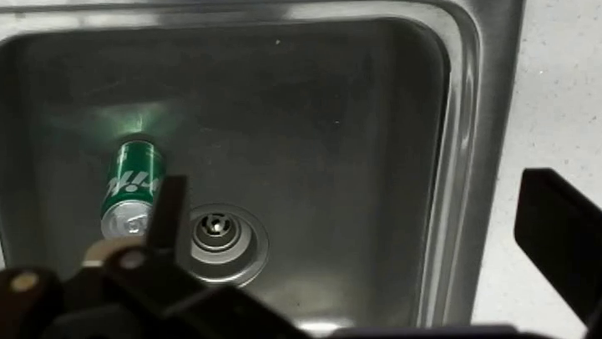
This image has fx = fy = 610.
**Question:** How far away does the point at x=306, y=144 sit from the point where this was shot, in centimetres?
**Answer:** Maybe 62.7 cm.

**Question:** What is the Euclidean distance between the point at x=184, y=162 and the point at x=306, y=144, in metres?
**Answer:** That's roughly 0.126 m.

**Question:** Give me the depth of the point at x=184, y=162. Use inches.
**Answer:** I'd say 24.2 in.

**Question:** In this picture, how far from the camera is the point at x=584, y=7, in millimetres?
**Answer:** Its depth is about 476 mm.

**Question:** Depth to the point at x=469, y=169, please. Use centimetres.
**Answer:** 51.3 cm, roughly.

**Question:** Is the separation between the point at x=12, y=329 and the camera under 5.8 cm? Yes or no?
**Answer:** no

